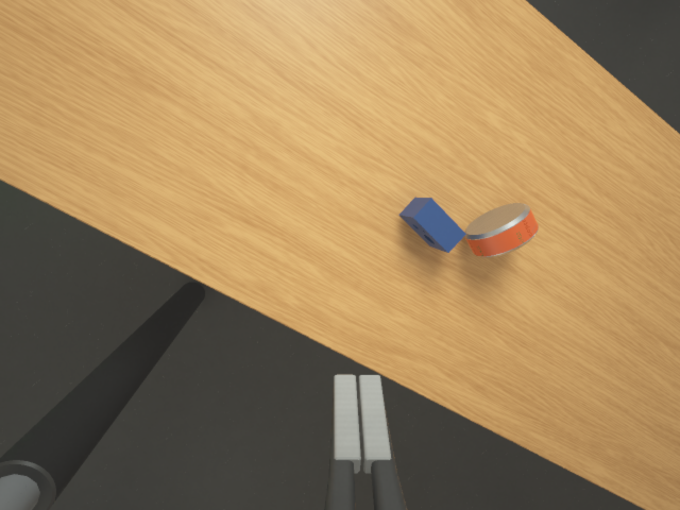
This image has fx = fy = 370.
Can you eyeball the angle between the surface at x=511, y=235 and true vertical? Approx. 76 degrees.
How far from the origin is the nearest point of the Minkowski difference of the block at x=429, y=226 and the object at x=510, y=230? Approx. 0.5 in.
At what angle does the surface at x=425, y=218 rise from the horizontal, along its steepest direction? Approx. 1 degree.
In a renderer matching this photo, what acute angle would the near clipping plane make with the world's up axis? Approx. 77 degrees.
